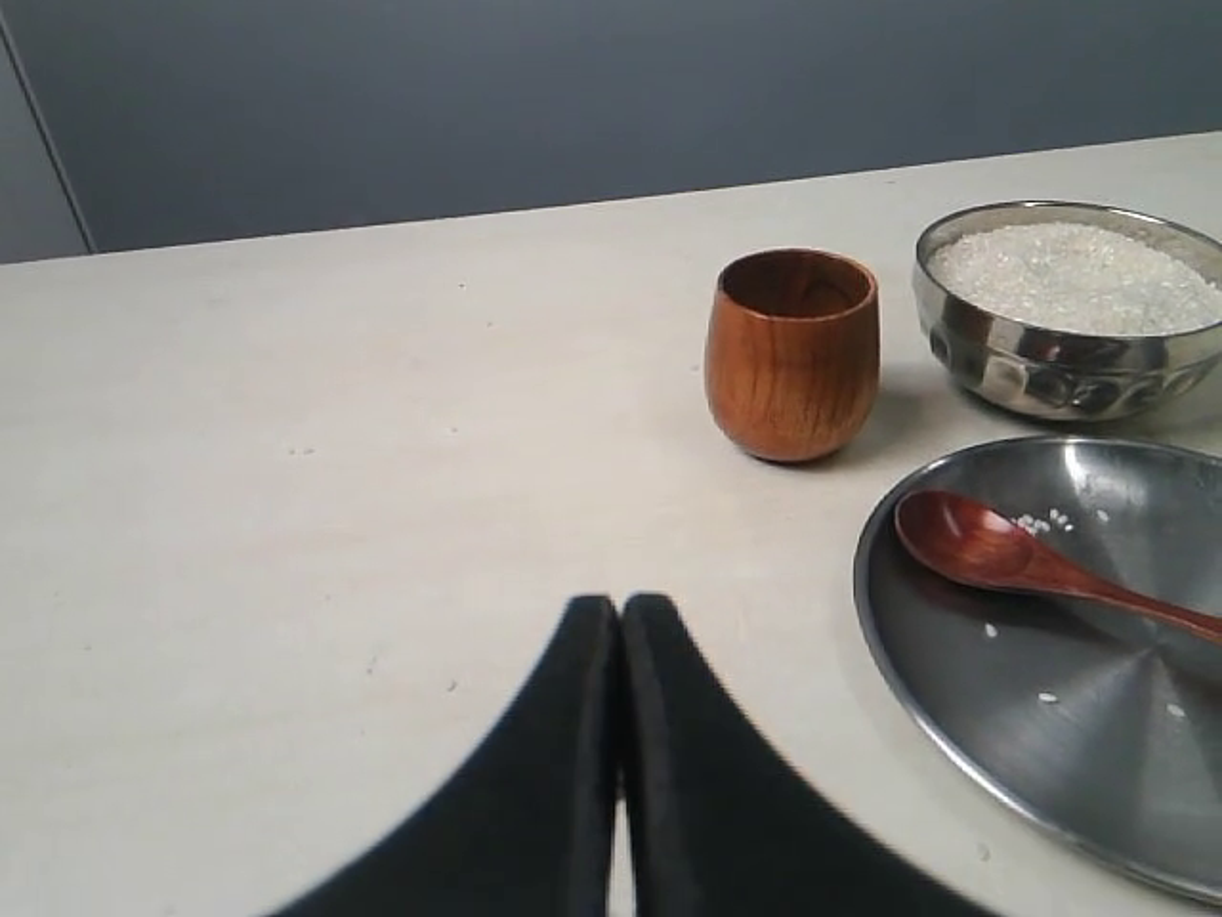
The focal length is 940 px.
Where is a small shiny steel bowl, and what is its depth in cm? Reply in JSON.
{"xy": [1045, 373], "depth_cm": 38.6}
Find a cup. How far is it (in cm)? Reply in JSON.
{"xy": [791, 348], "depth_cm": 37.0}
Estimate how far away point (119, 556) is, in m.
0.390
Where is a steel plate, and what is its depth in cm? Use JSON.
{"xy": [1079, 707], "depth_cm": 30.4}
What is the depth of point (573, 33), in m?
0.915
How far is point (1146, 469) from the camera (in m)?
0.387
